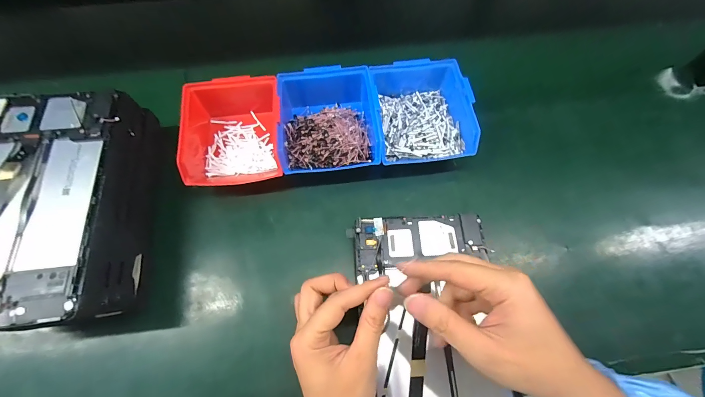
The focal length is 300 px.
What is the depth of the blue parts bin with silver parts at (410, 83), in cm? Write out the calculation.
Opposite edges: (418, 60), (434, 161)
Real span ≈ 14.0 cm
Span in pixels = √((434 - 418)² + (161 - 60)²) = 102 px
Depth = focal length × real span / span in pixels = 300 × 14.0 / 102 = 41.2 cm
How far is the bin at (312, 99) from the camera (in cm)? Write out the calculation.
Opposite edges: (330, 65), (330, 171)
Real span ≈ 14.2 cm
Span in pixels = 171 - 65 = 106 px
Depth = focal length × real span / span in pixels = 300 × 14.2 / 106 = 40.2 cm
